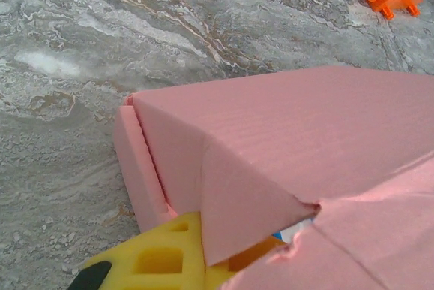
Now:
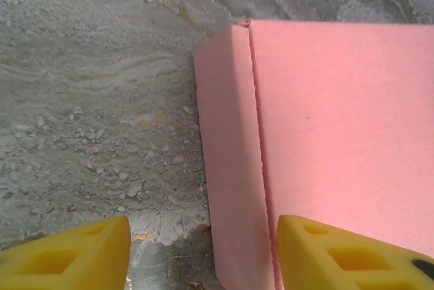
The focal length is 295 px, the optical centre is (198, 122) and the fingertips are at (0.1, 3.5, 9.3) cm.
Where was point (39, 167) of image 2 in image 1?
[17, 280]
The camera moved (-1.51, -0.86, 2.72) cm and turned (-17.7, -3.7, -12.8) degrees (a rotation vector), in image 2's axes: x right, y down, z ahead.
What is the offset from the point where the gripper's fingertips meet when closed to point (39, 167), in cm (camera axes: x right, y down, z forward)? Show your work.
In image 1: (17, 280)
Lens distortion: small
With the camera's turn undone = (17, 280) rotated by (17.7, 3.7, 12.8) degrees = (39, 138)
Shift in y = 138 - 167 = -29 px
Pixels from centre = 138 - 122 = 16 px
Depth = (focal length * move down - pixels from centre * move ahead) / shift = (295 * (-0.86) - 16 * 2.72) / (-29) = (-253.7 - 43.52) / (-29) = -297.22 / (-29) = 10.2 cm
Right of the camera = (x - centre x) * depth / focal length = (39 - 198) * 10.2 / 295 = -5.5 cm
Down from the camera = (y - centre y) * depth / focal length = (167 - 122) * 10.2 / 295 = 1.6 cm
Offset = (right, down, depth) - fingertips = (-5.5, 1.6, 10.2) - (0.1, 3.5, 9.3) = (-5.6, -1.9, 0.9) cm
Between the fingers? no
